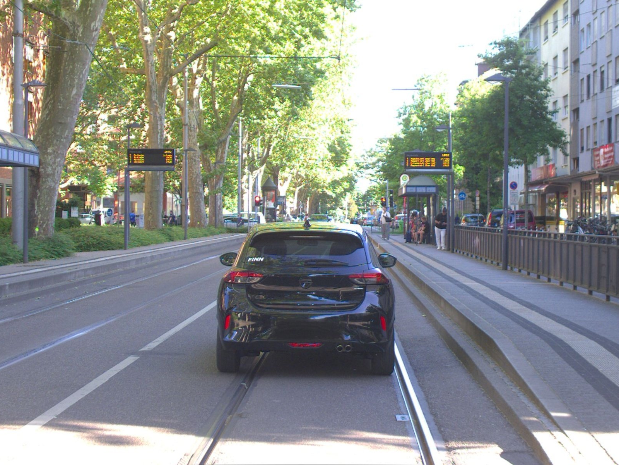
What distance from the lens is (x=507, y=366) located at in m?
12.2

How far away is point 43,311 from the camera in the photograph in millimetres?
20610

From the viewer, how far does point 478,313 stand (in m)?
16.2

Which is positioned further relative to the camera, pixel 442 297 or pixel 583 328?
pixel 442 297

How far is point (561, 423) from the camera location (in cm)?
902

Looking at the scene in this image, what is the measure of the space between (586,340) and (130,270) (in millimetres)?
20378

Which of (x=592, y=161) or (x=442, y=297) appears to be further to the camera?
(x=592, y=161)

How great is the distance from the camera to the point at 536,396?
1036cm

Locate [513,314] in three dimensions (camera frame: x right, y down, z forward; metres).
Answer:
(2.49, 0.98, 16.18)

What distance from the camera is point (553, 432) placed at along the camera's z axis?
8754mm

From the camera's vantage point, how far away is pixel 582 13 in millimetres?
77374

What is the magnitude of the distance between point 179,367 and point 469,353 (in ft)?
10.0

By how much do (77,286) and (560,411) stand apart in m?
17.8

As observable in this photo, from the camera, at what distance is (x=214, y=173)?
79.7 metres

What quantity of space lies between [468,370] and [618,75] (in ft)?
185

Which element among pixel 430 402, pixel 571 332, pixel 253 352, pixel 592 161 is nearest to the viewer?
pixel 430 402

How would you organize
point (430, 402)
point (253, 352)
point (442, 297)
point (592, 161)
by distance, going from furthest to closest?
1. point (592, 161)
2. point (442, 297)
3. point (253, 352)
4. point (430, 402)

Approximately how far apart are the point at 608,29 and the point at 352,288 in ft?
199

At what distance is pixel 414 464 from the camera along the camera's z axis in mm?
8263

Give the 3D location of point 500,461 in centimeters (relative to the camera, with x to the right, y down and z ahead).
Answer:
(119, 141, 827)

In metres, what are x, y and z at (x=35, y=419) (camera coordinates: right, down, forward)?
(-2.01, 1.36, 9.70)

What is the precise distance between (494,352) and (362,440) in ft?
14.7

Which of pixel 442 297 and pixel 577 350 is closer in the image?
pixel 577 350
